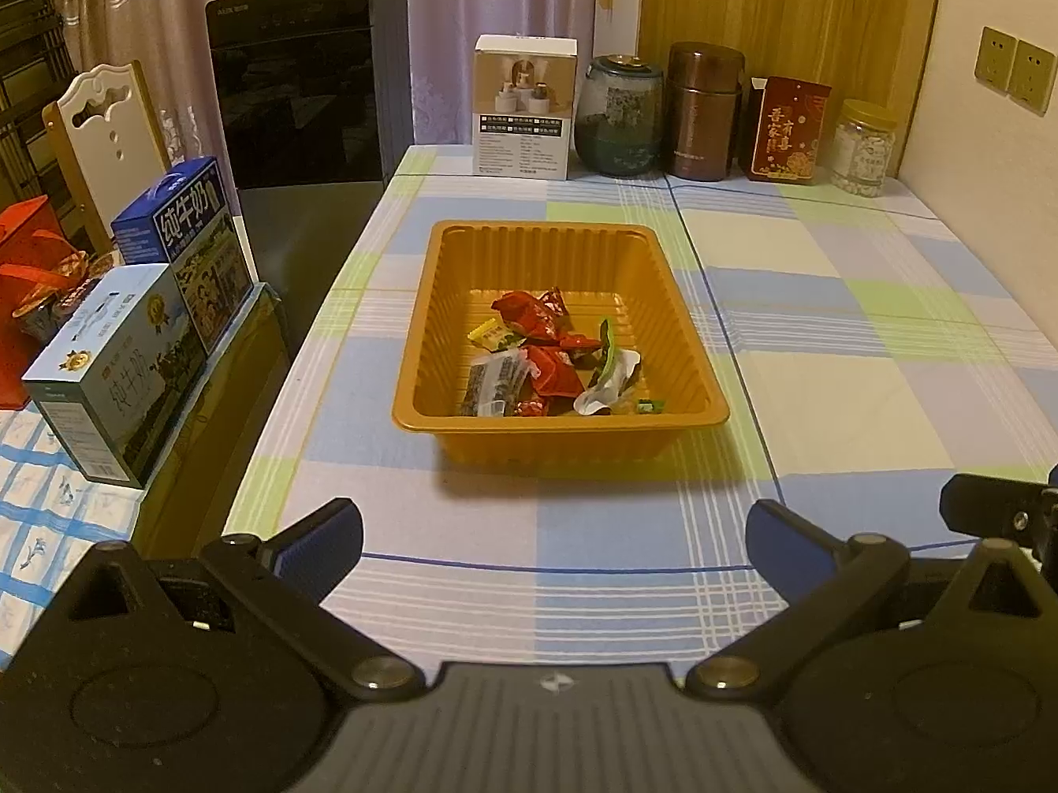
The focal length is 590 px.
[request] What depth would a depth sensor at the camera report for the white box at pixel x=524, y=77 in millimeters?
[reply] 700 millimeters
[request] Would you say the brown canister or the orange tray is farther from the camera?
[reply] the brown canister
[request] What's the spatial distance between the brown canister at pixel x=704, y=73 and the orange tray at pixel x=612, y=273 in millimeters?
[reply] 378 millimeters
